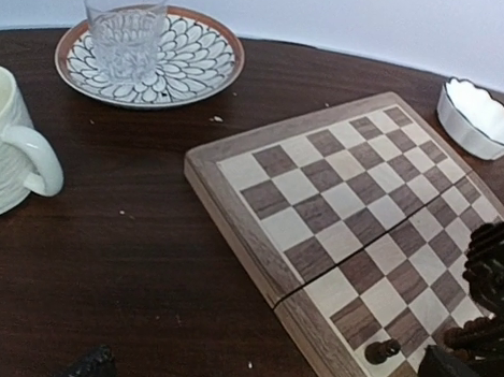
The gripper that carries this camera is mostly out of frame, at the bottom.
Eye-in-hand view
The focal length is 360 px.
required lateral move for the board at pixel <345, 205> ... right
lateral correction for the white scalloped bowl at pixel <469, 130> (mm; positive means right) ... 258
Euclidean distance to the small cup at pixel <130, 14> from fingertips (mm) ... 311
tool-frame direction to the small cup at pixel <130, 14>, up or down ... up
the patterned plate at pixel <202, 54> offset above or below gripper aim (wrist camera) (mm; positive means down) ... -59
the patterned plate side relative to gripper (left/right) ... left
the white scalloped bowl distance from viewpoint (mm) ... 415
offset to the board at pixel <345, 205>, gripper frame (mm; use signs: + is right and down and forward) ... 63, 53, 202
